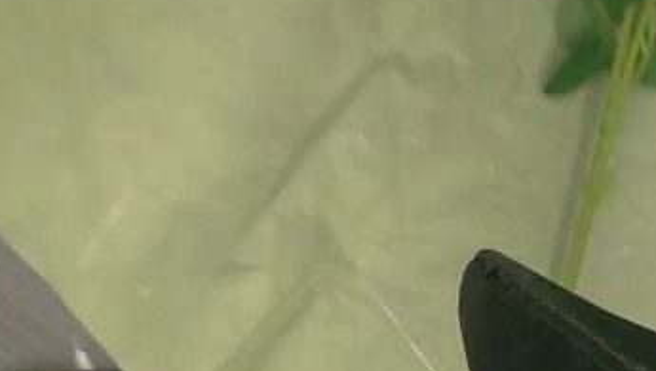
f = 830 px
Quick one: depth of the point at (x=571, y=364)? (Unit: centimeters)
Maybe 10.4 centimeters.
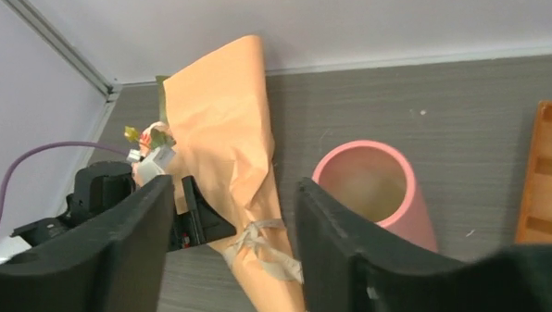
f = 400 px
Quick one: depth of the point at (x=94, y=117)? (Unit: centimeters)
Maybe 102.2 centimeters.
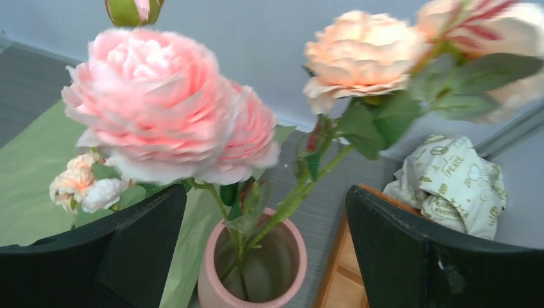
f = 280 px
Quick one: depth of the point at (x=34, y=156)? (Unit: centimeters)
Maybe 52.4 centimeters.
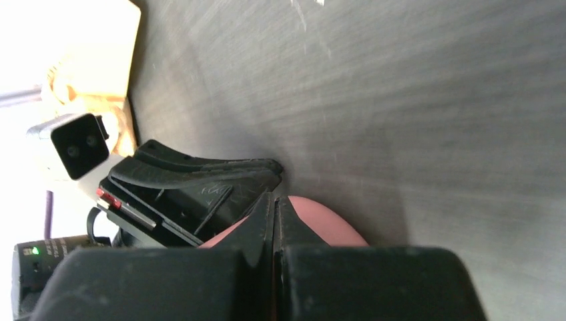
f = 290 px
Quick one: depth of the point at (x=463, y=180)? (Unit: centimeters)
Maybe 11.3 centimeters.
